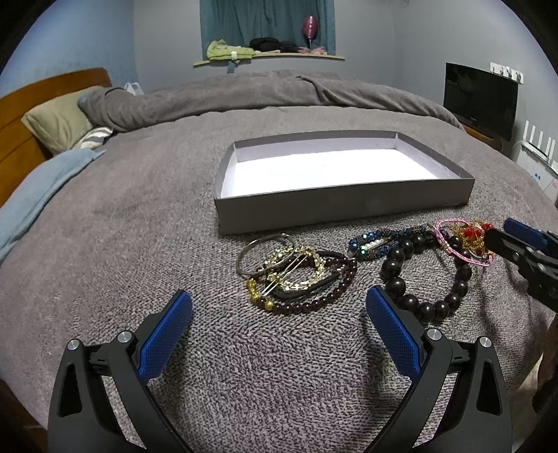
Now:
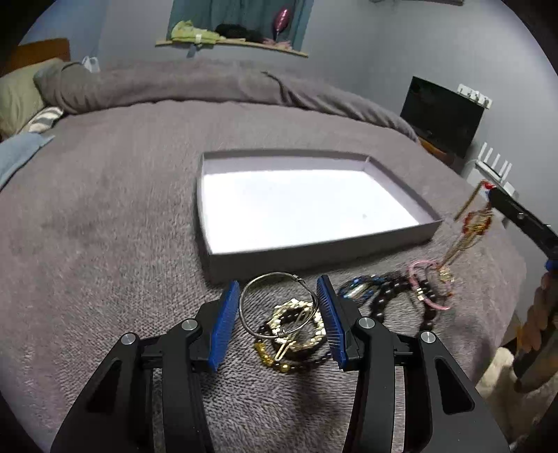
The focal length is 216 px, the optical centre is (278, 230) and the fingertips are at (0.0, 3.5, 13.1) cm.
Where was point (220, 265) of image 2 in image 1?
[226, 210]
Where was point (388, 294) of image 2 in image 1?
[408, 247]
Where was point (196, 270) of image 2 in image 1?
[213, 227]
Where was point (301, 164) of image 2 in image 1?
[331, 146]
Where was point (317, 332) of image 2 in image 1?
[315, 275]
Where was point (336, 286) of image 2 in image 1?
[348, 239]
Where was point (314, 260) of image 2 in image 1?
[324, 213]
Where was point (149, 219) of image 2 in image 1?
[183, 196]
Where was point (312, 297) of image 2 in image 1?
[317, 246]
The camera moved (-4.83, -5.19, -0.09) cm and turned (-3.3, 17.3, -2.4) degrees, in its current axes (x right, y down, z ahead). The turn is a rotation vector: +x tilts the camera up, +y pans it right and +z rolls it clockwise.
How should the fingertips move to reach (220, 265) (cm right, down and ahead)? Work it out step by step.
In image 1: (226, 210)
Lens distortion: small
Without the rotation = (226, 210) rotated by (3.3, -17.3, 2.4) degrees = (150, 190)
Shift in y = 190 − 265 = -75 px
Pixels from centre = 190 − 230 = -40 px
Depth = (focal length × move down − pixels from centre × move ahead) / shift = (216 × (-5.19) − (-40) × (-0.09)) / (-75) = (-1121.04 − 3.6) / (-75) = -1124.64 / (-75) = 15.0 cm
Right of the camera ≈ -4.2 cm
Down from the camera ≈ 2.4 cm
From the fingertips = (right, down, depth) − fingertips = (-4.2, 2.4, 15.0) − (0.0, 3.5, 13.1) = (-4.2, -1.1, 1.9) cm
Is that point where the fingertips would close? no
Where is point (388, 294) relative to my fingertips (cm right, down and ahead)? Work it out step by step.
In image 1: (408, 247)
Lens distortion: large, but it has little effect on this depth
Without the rotation = (408, 247) rotated by (3.3, -17.3, 2.4) degrees = (330, 237)
Shift in x = 330 − 388 = -58 px
Pixels from centre = 330 − 278 = 52 px
Depth = (focal length × move right − pixels from centre × move ahead) / shift = (216 × (-4.83) − 52 × (-0.09)) / (-58) = (-1043.28 − (-4.68)) / (-58) = -1038.6 / (-58) = 17.9 cm
Right of the camera ≈ 10.4 cm
Down from the camera ≈ 6.0 cm
From the fingertips = (right, down, depth) − fingertips = (10.4, 6.0, 17.9) − (0.0, 3.5, 13.1) = (10.4, 2.5, 4.8) cm
Is that point where the fingertips would close? no
